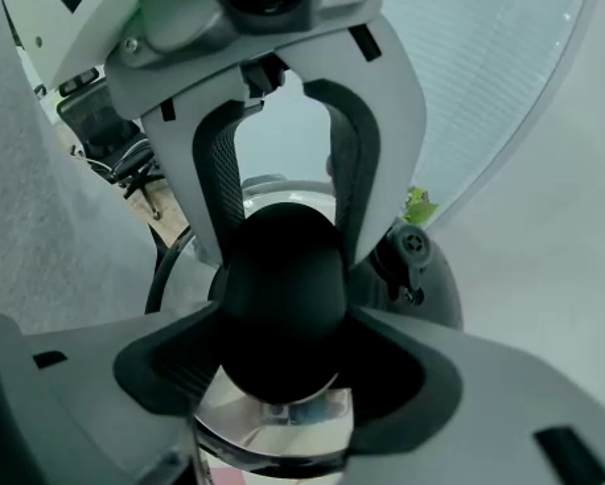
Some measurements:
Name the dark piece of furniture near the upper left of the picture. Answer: It is a black office chair.
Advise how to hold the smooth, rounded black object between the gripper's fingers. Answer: Grip it firmly and evenly.
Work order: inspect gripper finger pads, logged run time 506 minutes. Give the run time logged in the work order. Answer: 506 minutes
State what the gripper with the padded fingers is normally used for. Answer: It is used for grasping and moving objects.
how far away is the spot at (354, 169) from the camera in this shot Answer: 7.7 cm
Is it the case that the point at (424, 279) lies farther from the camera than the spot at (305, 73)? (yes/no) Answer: yes
